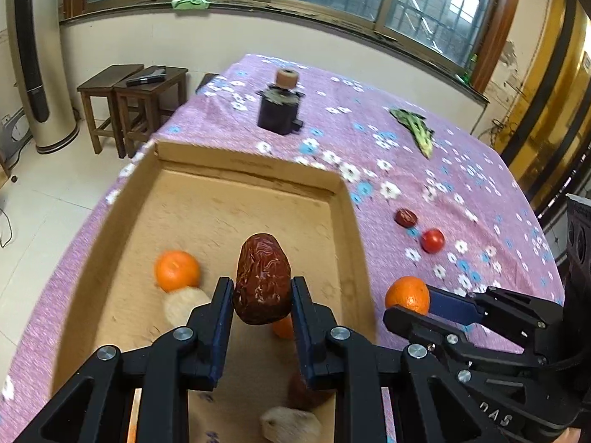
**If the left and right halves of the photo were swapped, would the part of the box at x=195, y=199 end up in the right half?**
yes

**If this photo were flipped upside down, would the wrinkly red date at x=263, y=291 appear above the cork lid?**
yes

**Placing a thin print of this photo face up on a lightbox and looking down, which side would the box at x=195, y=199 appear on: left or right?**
left

